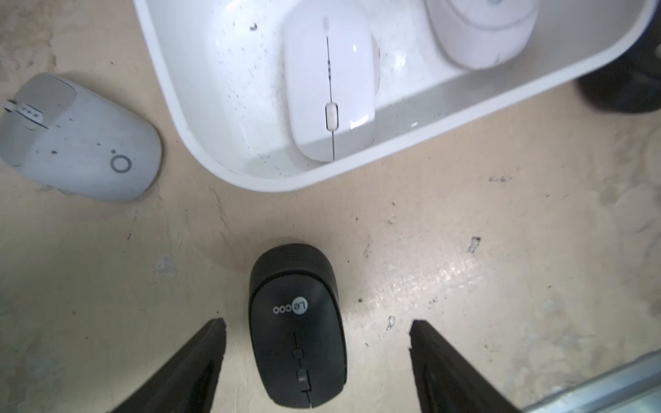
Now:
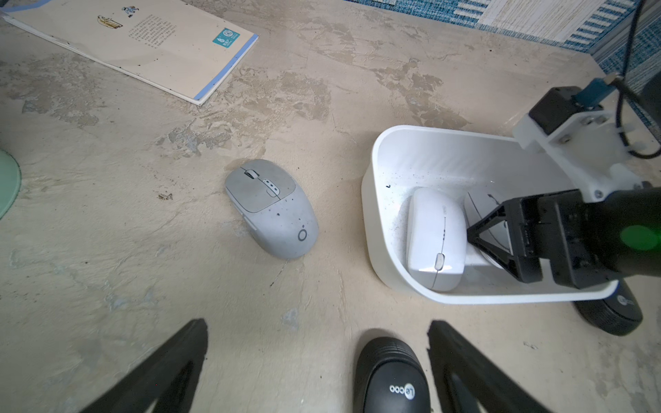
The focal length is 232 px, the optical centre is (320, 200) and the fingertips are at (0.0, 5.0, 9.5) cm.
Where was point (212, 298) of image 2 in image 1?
[66, 278]
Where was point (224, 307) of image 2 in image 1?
[83, 281]
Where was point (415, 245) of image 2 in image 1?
[293, 107]
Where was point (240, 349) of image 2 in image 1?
[118, 317]
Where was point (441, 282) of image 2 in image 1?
[344, 146]
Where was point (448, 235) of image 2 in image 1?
[338, 66]
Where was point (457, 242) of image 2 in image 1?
[357, 71]
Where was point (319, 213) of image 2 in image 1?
[162, 118]
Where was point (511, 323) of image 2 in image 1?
[470, 159]
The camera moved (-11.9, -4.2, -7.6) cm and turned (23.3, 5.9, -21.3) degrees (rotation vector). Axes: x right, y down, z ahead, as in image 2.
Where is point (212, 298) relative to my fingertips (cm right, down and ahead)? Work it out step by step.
Same point in image 1: (66, 278)
Lens distortion: small
Corrected for the turn = (66, 278) rotated by (-23.3, -5.9, 21.3) degrees = (-81, 276)
Disparity in x = -81 - 212 = -293 px
Pixels from centre = -81 - 320 = -401 px
Depth = (focal length · move right - pixels from centre · move ahead) / disparity = (232 · (-11.9) - (-401) · (-7.6)) / (-293) = (-2760.8 - 3047.6) / (-293) = -5808.4 / (-293) = 19.8 cm
Right of the camera ≈ -9.2 cm
Down from the camera ≈ 7.9 cm
Offset = (right, down, depth) - fingertips = (-9.2, 7.9, 19.8) - (0.0, 5.0, 9.5) = (-9.2, 2.9, 10.3) cm
Is that point where the fingertips would close? no
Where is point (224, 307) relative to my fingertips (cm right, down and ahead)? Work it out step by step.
Same point in image 1: (83, 281)
Lens distortion: small
Corrected for the turn = (83, 281) rotated by (-23.3, -5.9, 21.3) degrees = (-63, 288)
Disparity in x = -63 - 224 = -287 px
Pixels from centre = -63 - 320 = -383 px
Depth = (focal length · move right - pixels from centre · move ahead) / disparity = (232 · (-11.9) - (-383) · (-7.6)) / (-287) = (-2760.8 - 2910.8) / (-287) = -5671.6 / (-287) = 19.8 cm
Right of the camera ≈ -8.2 cm
Down from the camera ≈ 8.5 cm
Offset = (right, down, depth) - fingertips = (-8.2, 8.5, 19.8) - (0.0, 5.0, 9.5) = (-8.2, 3.5, 10.3) cm
Is that point where the fingertips would close? no
